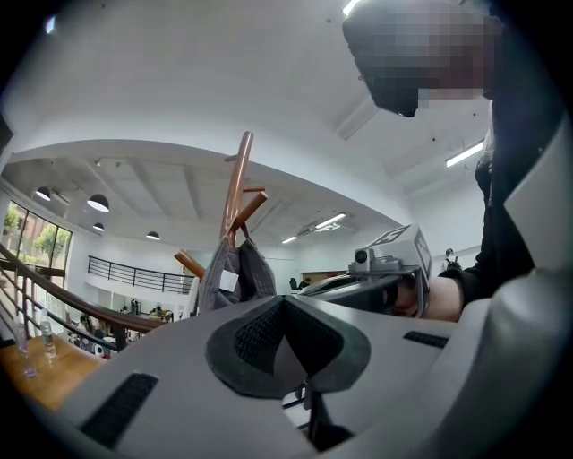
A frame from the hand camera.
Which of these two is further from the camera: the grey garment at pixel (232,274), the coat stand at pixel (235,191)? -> The coat stand.
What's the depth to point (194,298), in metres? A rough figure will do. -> About 3.9 m.
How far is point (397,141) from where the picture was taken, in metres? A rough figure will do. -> About 1.7 m.
